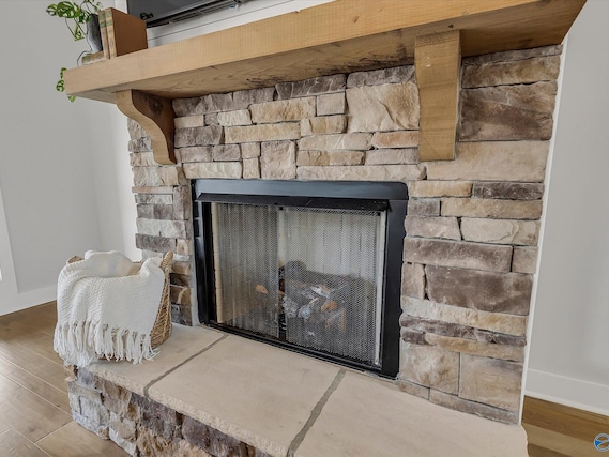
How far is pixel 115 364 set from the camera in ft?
4.39

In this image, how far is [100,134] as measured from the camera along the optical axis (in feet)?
8.93

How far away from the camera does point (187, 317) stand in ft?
5.34

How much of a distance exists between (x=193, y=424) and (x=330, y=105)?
45.1 inches

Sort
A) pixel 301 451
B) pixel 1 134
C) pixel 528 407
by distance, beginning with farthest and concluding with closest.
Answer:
pixel 1 134
pixel 528 407
pixel 301 451

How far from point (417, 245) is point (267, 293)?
0.72m

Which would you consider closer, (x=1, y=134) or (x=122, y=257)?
(x=122, y=257)

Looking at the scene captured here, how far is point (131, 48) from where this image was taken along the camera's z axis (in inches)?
54.4

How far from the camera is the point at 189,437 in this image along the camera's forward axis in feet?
3.75

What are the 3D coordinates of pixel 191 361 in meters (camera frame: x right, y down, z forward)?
(-0.44, 0.52, 1.34)

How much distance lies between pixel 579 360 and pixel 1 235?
349 centimetres

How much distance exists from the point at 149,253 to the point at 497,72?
64.9 inches

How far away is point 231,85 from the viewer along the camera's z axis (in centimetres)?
122

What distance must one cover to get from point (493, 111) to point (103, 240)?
304cm

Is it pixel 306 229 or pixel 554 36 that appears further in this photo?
pixel 306 229

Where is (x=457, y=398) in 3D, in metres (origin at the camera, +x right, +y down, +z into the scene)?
(0.48, 0.53, 1.04)

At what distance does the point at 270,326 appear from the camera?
4.88 ft

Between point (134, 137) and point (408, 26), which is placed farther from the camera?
point (134, 137)

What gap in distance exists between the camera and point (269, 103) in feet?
4.05

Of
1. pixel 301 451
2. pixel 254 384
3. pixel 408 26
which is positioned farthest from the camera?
pixel 254 384

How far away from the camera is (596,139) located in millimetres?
1279

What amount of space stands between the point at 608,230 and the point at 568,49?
2.41 ft

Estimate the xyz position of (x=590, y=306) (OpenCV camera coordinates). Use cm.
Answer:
(118, 32, 135)
